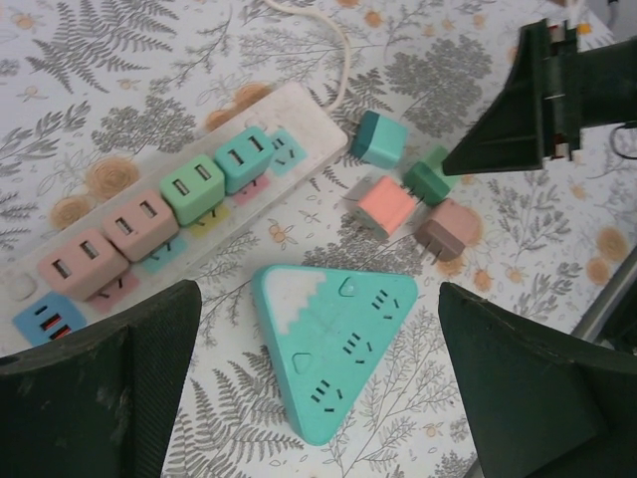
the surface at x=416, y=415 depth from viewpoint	12.9 inches
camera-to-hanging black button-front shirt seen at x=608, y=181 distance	not in frame
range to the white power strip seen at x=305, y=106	13.7 inches
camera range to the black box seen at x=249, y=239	not in view
